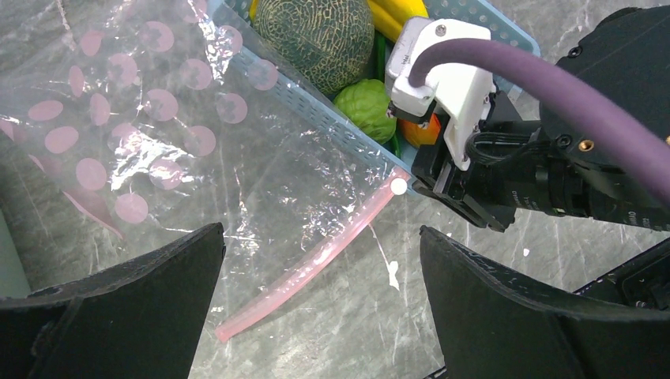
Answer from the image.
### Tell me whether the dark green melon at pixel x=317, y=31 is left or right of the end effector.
left

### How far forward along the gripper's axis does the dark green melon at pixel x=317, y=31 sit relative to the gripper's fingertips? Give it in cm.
21.2 cm

